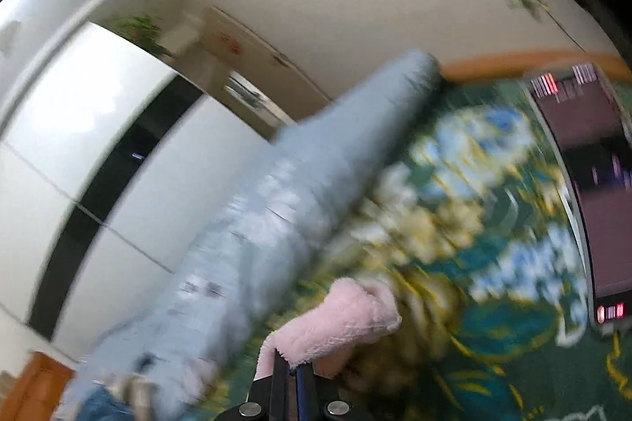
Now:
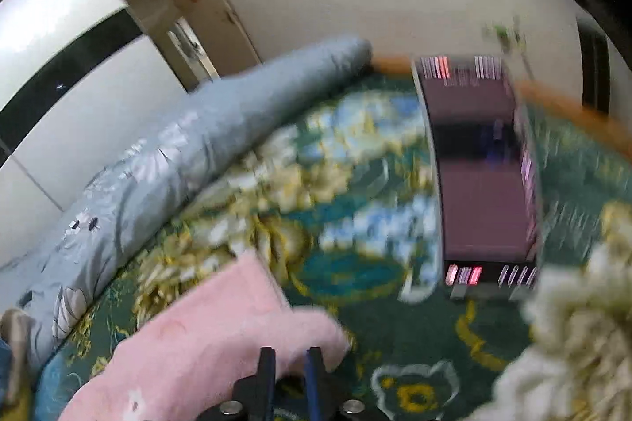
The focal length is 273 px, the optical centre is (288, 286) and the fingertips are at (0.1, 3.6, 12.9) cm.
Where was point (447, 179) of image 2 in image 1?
[587, 208]
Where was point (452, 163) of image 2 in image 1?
[588, 189]
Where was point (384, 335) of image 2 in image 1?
[546, 388]
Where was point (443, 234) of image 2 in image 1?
[591, 271]
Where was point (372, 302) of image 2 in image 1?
[533, 353]
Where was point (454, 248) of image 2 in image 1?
[601, 284]
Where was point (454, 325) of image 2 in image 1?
[604, 364]
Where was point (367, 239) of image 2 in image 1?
[517, 284]
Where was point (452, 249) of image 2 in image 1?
[602, 285]
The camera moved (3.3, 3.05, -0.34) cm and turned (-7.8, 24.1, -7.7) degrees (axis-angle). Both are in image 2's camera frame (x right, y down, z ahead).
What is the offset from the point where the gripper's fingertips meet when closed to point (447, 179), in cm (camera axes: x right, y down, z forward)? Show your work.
In image 1: (587, 208)
Lens distortion: too large to triangulate
Depth ≈ 14.0 cm
Right of the camera ≈ 10.0 cm
Down from the camera ≈ -6.7 cm
Offset = (right, down, depth) − fingertips = (10.0, -6.7, 14.0) − (0.1, 3.6, 12.9) = (9.9, -10.3, 1.1) cm
If I closed now, would that point be between the fingertips? no
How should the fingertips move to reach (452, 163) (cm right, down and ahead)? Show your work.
In image 1: (588, 189)
Lens distortion: too large to triangulate
Depth ≈ 13.5 cm
Right of the camera ≈ 10.3 cm
Down from the camera ≈ -7.7 cm
Offset = (right, down, depth) − fingertips = (10.3, -7.7, 13.5) − (0.1, 3.6, 12.9) = (10.2, -11.3, 0.6) cm
If I closed now, would that point be between the fingertips? no
